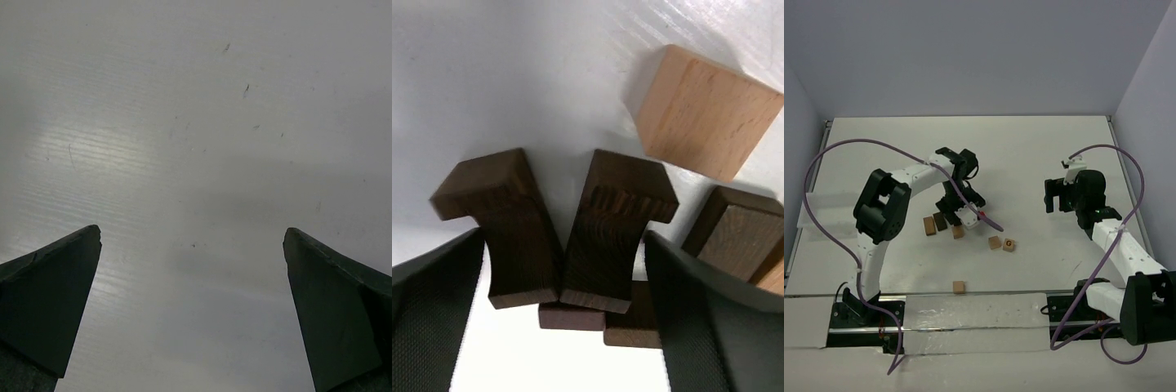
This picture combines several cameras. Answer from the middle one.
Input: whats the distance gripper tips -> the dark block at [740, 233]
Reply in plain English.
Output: My estimate: 0.076 m.
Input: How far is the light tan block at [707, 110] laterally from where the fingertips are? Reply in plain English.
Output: Roughly 0.043 m right for the light tan block at [707, 110].
